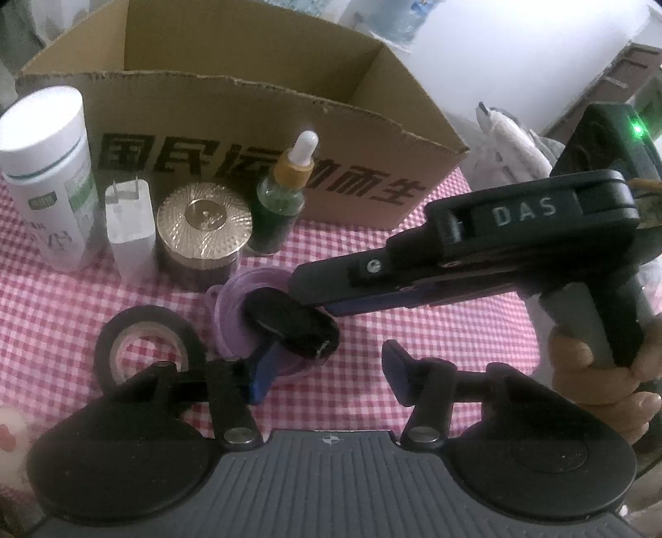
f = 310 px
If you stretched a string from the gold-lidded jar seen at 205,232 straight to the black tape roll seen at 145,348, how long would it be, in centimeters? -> About 7.6 centimeters
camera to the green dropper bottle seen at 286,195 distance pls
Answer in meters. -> About 0.175 meters
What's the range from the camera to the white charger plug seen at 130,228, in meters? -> About 0.137 meters
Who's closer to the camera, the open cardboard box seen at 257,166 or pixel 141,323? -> Pixel 141,323
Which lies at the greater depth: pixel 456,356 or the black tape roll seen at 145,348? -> Pixel 456,356
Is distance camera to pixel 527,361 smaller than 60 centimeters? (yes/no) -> Yes
